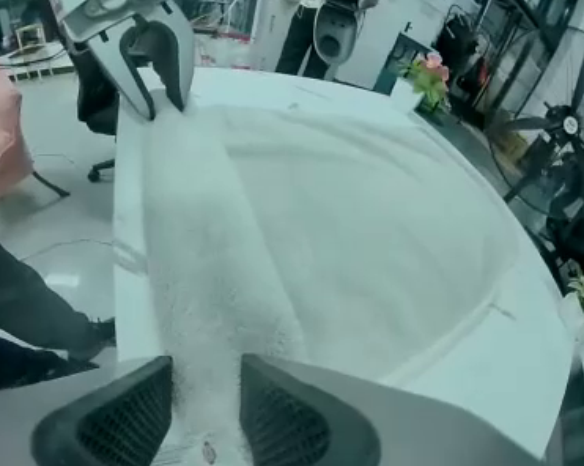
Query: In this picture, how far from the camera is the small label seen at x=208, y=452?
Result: 9.3 cm
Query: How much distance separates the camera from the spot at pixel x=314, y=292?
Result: 16.1 cm
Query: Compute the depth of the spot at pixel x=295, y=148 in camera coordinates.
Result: 26.4 cm
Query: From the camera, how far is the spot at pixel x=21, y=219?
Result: 65.4 cm
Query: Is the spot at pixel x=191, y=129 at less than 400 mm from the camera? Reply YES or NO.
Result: YES
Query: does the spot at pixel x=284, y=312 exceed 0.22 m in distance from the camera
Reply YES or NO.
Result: NO
